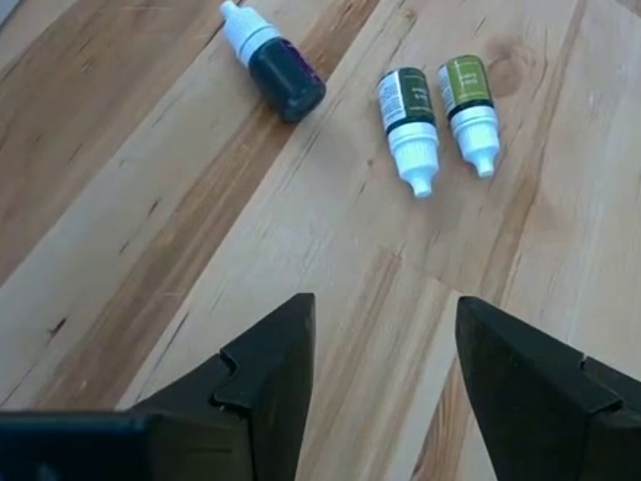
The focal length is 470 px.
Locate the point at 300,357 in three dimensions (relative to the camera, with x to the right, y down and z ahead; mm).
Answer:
(-3, 21, 84)

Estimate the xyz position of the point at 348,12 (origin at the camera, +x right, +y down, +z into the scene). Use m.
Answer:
(0.013, -0.099, 0.204)

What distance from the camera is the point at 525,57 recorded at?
22.3cm

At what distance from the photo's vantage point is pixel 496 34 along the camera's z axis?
0.223 metres

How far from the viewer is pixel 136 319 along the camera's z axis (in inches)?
5.66

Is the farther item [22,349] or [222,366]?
[22,349]

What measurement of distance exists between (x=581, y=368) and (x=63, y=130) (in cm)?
16.0

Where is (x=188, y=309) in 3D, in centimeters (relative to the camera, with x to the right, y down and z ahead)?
(-4.0, 2.1, 14.8)

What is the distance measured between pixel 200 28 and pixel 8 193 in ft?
0.293

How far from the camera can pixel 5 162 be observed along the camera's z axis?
0.149 meters

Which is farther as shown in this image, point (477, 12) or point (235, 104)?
point (477, 12)

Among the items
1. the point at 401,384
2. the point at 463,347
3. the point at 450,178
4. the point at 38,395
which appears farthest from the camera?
the point at 450,178

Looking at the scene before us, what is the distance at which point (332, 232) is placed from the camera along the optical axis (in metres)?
0.168

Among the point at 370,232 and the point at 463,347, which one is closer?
the point at 463,347

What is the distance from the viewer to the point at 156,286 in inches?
5.84

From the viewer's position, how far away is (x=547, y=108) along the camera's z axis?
0.708 ft

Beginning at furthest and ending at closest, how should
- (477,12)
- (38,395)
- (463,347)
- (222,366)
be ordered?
(477,12) → (38,395) → (463,347) → (222,366)

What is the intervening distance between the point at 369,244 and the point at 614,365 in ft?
0.363

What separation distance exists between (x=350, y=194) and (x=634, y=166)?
150 millimetres

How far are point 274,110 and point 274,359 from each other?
0.123 metres

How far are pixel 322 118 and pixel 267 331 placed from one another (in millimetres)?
118

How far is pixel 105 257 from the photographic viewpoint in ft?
0.483

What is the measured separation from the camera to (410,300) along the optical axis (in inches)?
6.58
